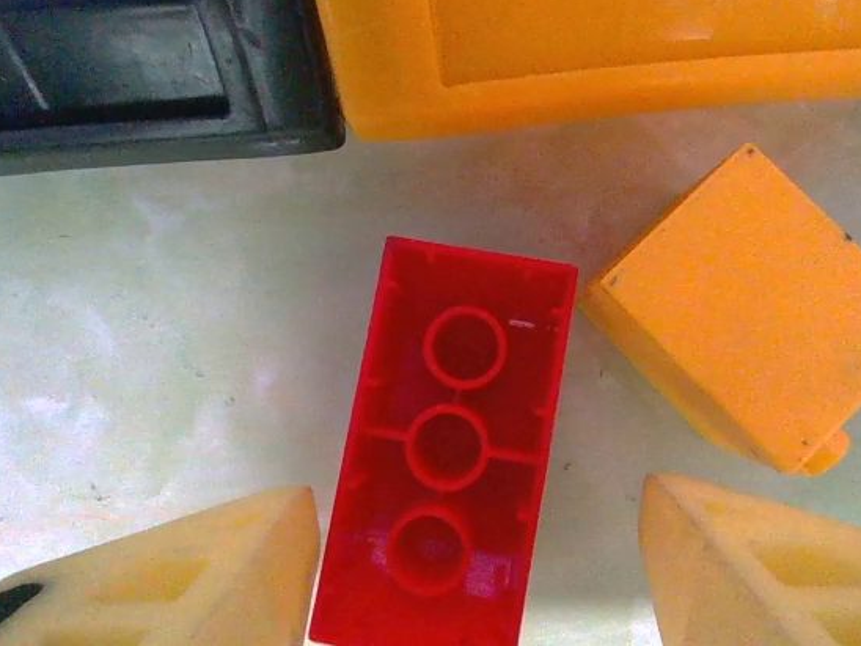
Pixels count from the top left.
### If the photo is cropped starting at the lower edge, would the yellow-orange lego located at column 753, row 311 be removed before the red lego located at column 442, row 477?
no

### If the red lego located at column 442, row 477 and the yellow-orange lego located at column 753, row 311 were packed in a box in reverse order from how the photo shows them, which side would the yellow-orange lego located at column 753, row 311 be on, left or right?
left

### To crop this photo so the yellow-orange lego located at column 753, row 311 is cut out but the red lego located at column 442, row 477 stays in, which side should be trimmed: left or right?
right

